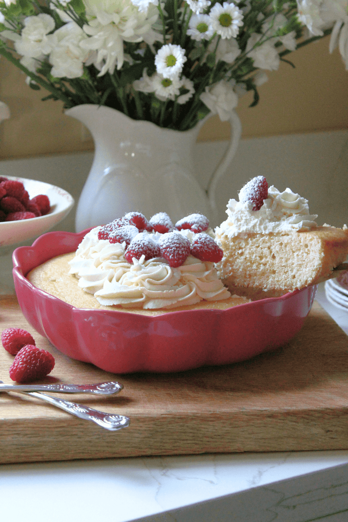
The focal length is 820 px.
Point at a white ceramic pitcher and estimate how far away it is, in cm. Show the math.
Pixel: (143, 168)
Edge pixels: (93, 165), (222, 174)
Size in pixels = √((222 − 93)² + (174 − 165)²) = 129 px
True size ≈ 13.3 cm
Distance from the camera = focal length × true size / size in pixels = 820 × 13.3 / 129 = 84.5 cm
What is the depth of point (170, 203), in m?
0.851
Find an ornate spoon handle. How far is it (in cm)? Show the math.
Pixel: (85, 412)
Edge pixels: (16, 390), (127, 426)
Size in pixels = √((127 − 16)² + (426 − 390)²) = 117 px
True size ≈ 7.8 cm
Distance from the camera = focal length × true size / size in pixels = 820 × 7.8 / 117 = 54.7 cm
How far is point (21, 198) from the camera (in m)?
0.851
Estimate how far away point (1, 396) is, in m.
0.583
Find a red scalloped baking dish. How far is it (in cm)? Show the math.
Pixel: (153, 332)
Edge pixels: (19, 303), (286, 341)
Size in pixels = √((286 − 19)² + (341 − 303)²) = 270 px
True size ≈ 19.9 cm
Distance from the camera = focal length × true size / size in pixels = 820 × 19.9 / 270 = 60.4 cm
